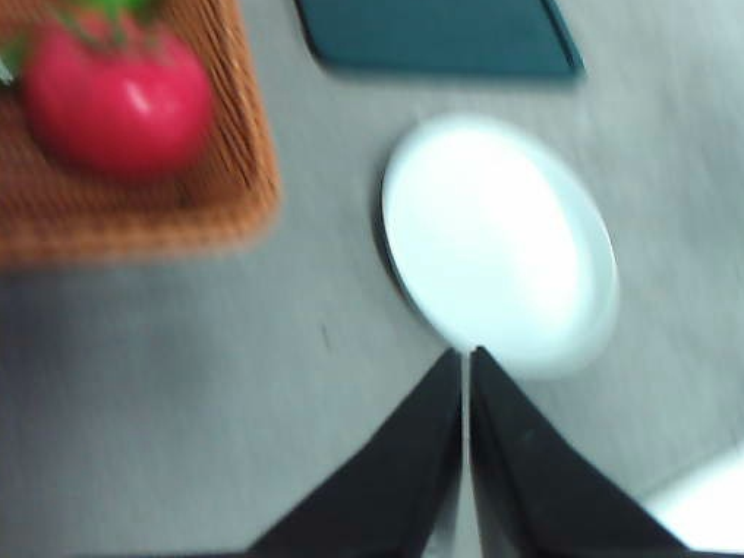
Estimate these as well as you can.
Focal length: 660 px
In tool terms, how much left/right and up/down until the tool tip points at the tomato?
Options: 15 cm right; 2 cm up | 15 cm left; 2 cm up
15 cm left; 2 cm up
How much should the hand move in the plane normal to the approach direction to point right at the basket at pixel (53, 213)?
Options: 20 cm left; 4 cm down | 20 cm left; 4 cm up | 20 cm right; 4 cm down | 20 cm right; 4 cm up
20 cm left; 4 cm down
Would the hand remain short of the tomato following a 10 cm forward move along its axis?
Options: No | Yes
Yes
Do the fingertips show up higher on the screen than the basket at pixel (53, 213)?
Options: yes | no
no
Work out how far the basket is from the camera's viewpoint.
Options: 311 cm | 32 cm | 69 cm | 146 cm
32 cm
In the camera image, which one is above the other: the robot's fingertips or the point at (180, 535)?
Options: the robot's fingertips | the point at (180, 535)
the robot's fingertips
